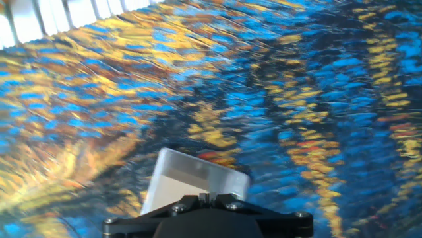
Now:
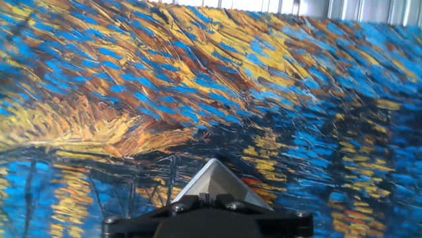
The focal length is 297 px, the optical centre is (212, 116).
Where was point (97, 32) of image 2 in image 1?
[13, 81]
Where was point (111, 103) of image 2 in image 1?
[51, 140]
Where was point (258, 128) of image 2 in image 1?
[192, 106]
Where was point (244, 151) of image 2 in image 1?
[189, 131]
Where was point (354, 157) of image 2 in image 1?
[282, 94]
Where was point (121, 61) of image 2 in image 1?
[45, 98]
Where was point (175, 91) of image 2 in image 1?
[104, 104]
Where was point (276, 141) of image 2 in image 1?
[212, 110]
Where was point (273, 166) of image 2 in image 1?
[220, 133]
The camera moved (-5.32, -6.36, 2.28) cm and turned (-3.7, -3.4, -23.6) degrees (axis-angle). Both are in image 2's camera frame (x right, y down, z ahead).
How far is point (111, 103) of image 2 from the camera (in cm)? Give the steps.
In image 1: (51, 140)
Lens distortion: small
With the camera's turn undone = (51, 140) rotated by (3.7, 3.4, 23.6) degrees = (80, 60)
Parallax in y = 60 - 103 = -43 px
Pixels from centre = 60 - 116 = -56 px
Depth = (focal length × move down - pixels from centre × move ahead) / parallax = (297 × (-6.36) - (-56) × 2.28) / (-43) = (-1888.92 - (-127.68)) / (-43) = -1761.24 / (-43) = 41.0 cm
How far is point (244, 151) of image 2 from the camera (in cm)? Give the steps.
In image 1: (189, 131)
Lens distortion: small
With the camera's turn undone = (189, 131) rotated by (3.7, 3.4, 23.6) degrees = (206, 105)
Parallax in y = 105 - 151 = -46 px
Pixels from centre = 105 - 116 = -11 px
Depth = (focal length × move down - pixels from centre × move ahead) / parallax = (297 × (-6.36) - (-11) × 2.28) / (-46) = (-1888.92 - (-25.08)) / (-46) = -1863.84 / (-46) = 40.5 cm
